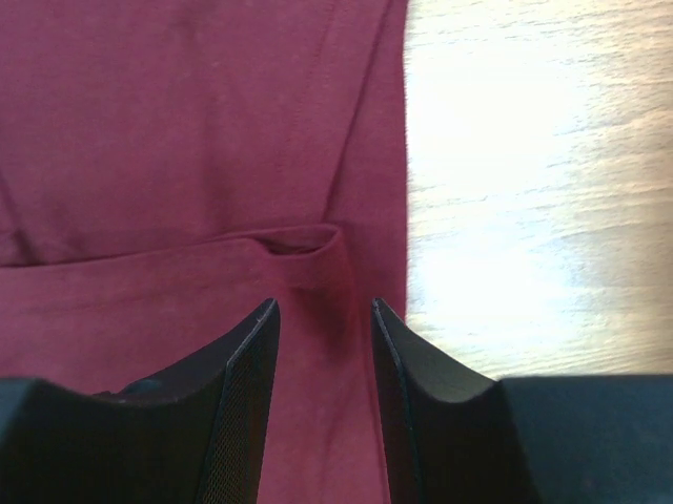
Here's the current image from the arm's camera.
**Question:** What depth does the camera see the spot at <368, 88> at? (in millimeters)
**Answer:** about 170 millimeters

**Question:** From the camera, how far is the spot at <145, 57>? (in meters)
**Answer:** about 0.174 meters

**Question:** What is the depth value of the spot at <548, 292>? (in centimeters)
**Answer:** about 18.8 centimeters

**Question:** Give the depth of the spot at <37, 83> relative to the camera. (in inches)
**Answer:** about 7.0 inches

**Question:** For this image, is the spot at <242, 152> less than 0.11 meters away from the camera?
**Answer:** nope

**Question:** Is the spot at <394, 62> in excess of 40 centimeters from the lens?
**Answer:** nope

